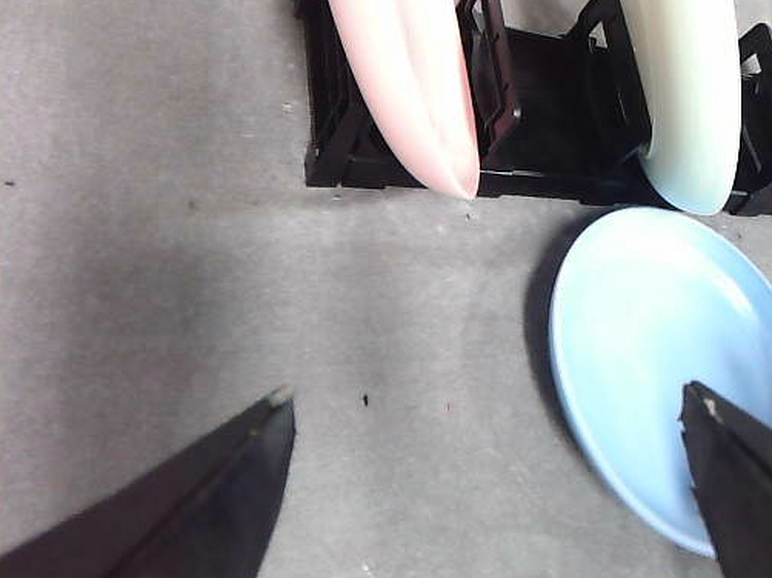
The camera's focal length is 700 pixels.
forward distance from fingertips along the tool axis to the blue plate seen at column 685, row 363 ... 26.7 cm.
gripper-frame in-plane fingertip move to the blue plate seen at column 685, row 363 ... Right: 11.8 cm / down: 14.9 cm.
